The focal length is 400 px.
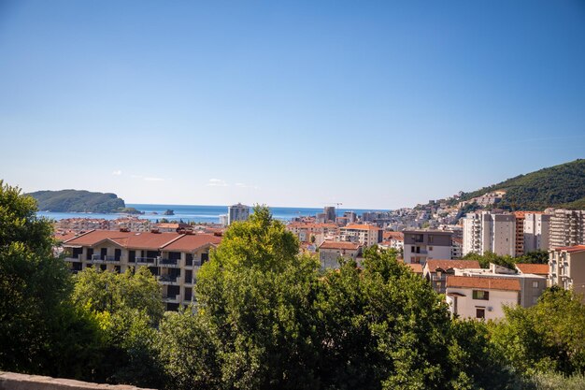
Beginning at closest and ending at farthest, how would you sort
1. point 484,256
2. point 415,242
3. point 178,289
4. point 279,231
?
point 279,231, point 178,289, point 415,242, point 484,256

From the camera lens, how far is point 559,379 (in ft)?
45.5

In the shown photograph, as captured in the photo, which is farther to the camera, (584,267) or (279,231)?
(584,267)

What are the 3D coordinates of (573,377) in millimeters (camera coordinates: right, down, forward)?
(10518, 6825, 15031)

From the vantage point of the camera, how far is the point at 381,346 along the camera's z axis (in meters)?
10.8

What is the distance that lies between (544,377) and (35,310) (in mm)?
16701

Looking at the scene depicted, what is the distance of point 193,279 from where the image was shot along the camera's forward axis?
38.0 meters

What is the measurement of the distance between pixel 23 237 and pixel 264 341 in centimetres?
823

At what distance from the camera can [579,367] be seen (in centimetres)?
1862

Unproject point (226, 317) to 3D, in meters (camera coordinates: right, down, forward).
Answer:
(-1.87, 3.48, 11.41)

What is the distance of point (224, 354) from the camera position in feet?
34.3

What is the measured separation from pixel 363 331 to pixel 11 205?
38.6ft

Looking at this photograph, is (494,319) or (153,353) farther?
(494,319)

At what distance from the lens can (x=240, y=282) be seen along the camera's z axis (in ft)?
40.0

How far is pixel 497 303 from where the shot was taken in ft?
108

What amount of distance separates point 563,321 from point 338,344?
50.8 ft

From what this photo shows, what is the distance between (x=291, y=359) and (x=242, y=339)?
165 cm

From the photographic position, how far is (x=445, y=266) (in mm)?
45438

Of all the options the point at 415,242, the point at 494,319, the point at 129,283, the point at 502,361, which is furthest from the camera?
the point at 415,242

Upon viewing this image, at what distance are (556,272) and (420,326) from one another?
1977 inches

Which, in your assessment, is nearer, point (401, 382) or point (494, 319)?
point (401, 382)

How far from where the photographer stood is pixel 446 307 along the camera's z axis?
39.2 ft

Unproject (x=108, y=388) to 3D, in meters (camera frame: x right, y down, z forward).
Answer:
(-3.50, 3.68, 7.64)
